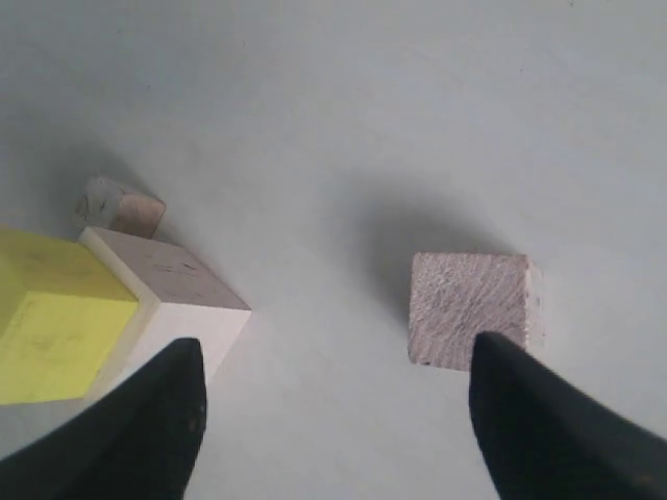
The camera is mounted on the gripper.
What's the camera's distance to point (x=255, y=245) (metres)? ~0.343 metres
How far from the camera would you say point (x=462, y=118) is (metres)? ~0.294 metres
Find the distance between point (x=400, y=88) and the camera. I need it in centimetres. ~31.7 centimetres
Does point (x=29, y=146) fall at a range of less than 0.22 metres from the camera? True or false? false
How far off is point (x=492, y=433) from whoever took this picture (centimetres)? ~10.6 centimetres
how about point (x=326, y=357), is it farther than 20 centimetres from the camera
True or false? true
